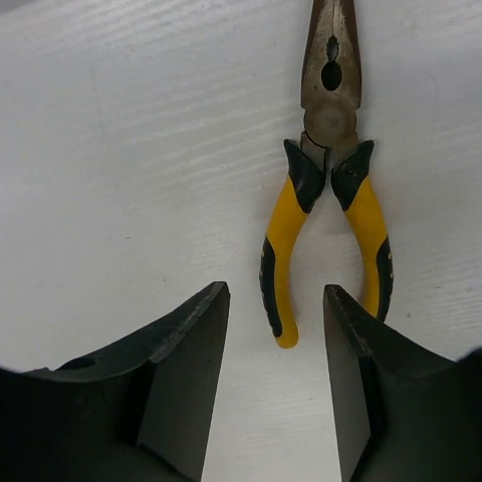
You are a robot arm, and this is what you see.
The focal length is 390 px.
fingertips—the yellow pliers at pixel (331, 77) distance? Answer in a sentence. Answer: Right now, the yellow pliers at pixel (331, 77) is 0.079 meters from the gripper tips.
